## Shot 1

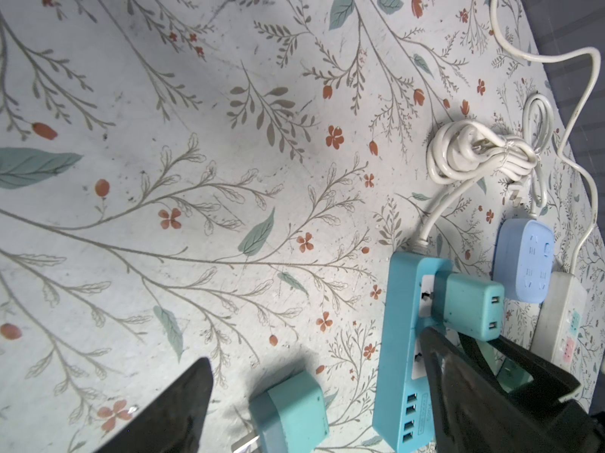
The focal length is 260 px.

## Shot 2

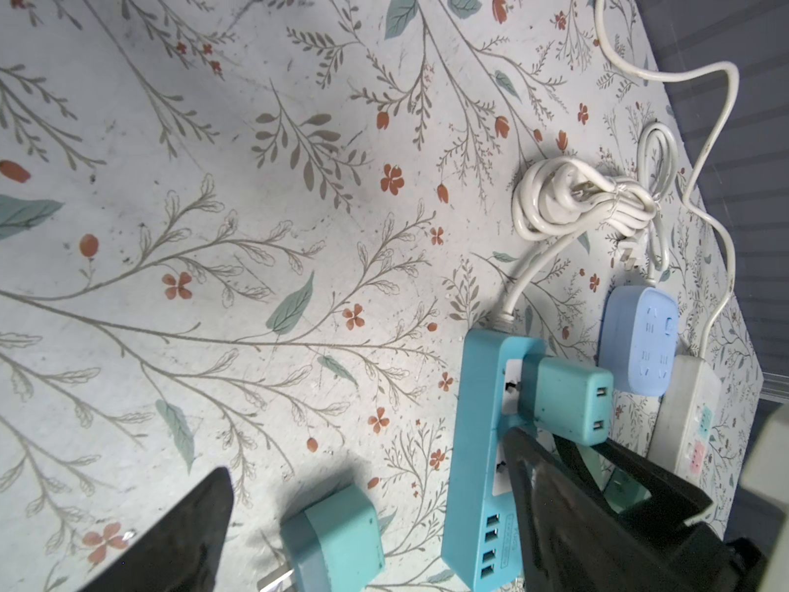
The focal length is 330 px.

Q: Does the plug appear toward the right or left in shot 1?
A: Right.
